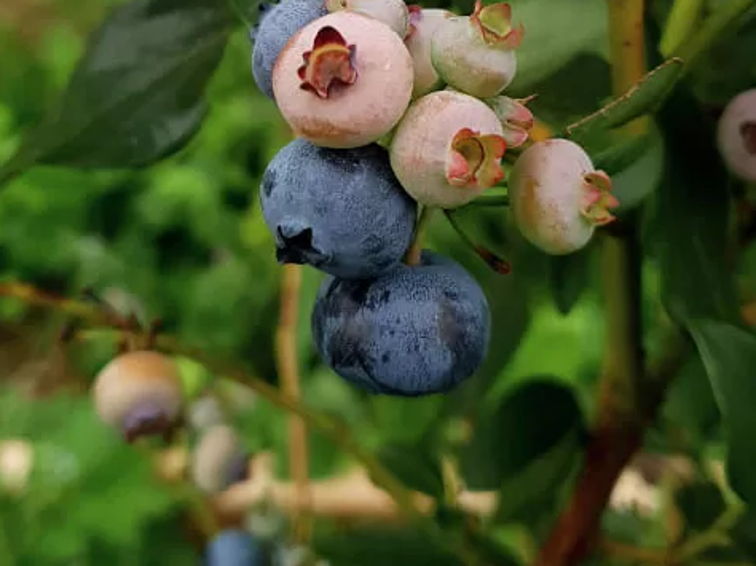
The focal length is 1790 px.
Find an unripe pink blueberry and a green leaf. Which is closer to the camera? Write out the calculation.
Unripe pink blueberry: at (343, 80), depth ≈ 13.7 cm
Green leaf: at (125, 90), depth ≈ 21.5 cm
Comparison: 13.7 < 21.5
Closer: unripe pink blueberry
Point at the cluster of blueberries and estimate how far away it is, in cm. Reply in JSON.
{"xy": [399, 161], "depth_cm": 14.2}
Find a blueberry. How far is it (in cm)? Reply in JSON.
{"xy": [404, 329], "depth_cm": 15.0}
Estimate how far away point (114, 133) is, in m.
0.213
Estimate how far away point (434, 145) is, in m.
0.140
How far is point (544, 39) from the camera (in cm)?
18.9
